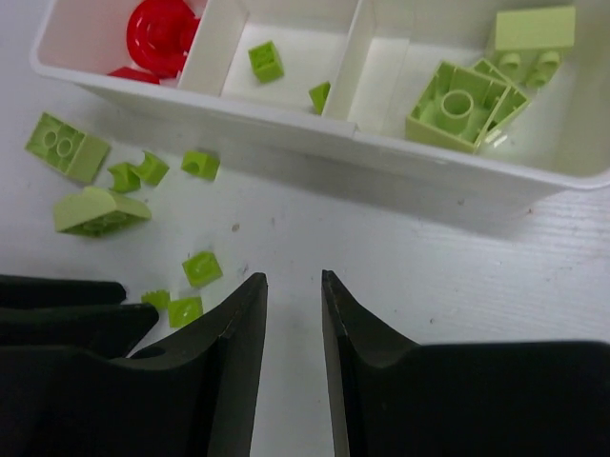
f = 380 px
<question>Sharing only one half of the picture, right or left, which half would mostly leave out the glossy lime brick at 93,213?</question>
<answer>right</answer>
<question>Measuring x from the photo's centre, increasing to the right, is the glossy lime brick at 93,213's horizontal error positive or negative?</question>
<answer>negative</answer>
